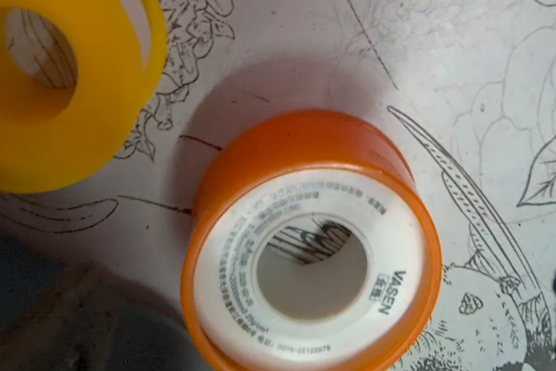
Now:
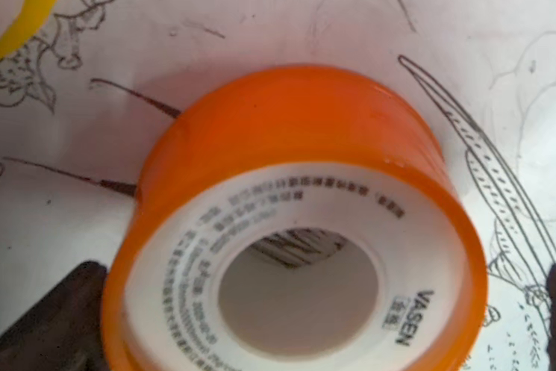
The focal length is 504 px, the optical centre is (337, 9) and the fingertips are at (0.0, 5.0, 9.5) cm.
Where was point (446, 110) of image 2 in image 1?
[424, 143]
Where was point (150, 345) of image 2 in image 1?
[206, 309]
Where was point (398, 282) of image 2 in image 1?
[381, 263]
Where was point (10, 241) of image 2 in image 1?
[120, 258]
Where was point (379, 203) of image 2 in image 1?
[369, 203]
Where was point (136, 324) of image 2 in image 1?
[198, 295]
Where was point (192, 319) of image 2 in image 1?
[237, 286]
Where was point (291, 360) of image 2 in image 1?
[304, 323]
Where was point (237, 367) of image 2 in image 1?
[266, 326]
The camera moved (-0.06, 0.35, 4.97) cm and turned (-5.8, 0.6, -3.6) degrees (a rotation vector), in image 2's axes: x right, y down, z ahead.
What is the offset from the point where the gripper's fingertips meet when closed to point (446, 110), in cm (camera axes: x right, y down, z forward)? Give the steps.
Match in image 1: (424, 143)
Lens distortion: small
Without the rotation = (424, 143) rotated by (5.8, -0.6, 3.6) degrees = (410, 94)
Parallax in x = 410 - 446 = -36 px
Pixels from centre = 410 - 337 = 73 px
Depth = (focal length * move right - pixels from centre * move ahead) / parallax = (504 * (-0.06) - 73 * 4.97) / (-36) = (-30.24 - 362.81) / (-36) = -393.05 / (-36) = 10.9 cm
Right of the camera = (x - centre x) * depth / focal length = (446 - 337) * 10.9 / 504 = 2.4 cm
Down from the camera = (y - centre y) * depth / focal length = (110 - 9) * 10.9 / 504 = 2.2 cm
Offset = (right, down, depth) - fingertips = (2.4, 2.2, 10.9) - (0.0, 5.0, 9.5) = (2.4, -2.8, 1.4) cm
Between the fingers? no
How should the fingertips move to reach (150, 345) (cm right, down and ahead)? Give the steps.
Match in image 1: (206, 309)
Lens distortion: small
Without the rotation = (206, 309) rotated by (5.8, -0.6, 3.6) degrees = (191, 236)
Parallax in y = 236 - 345 = -109 px
Pixels from centre = 236 - 9 = 227 px
Depth = (focal length * move down - pixels from centre * move ahead) / parallax = (504 * 0.35 - 227 * 4.97) / (-109) = (176.4 - 1128.19) / (-109) = -951.79 / (-109) = 8.7 cm
Right of the camera: about -3.3 cm
Down from the camera: about 5.5 cm
Offset = (right, down, depth) - fingertips = (-3.3, 5.5, 8.7) - (0.0, 5.0, 9.5) = (-3.3, 0.5, -0.8) cm
Between the fingers? maybe
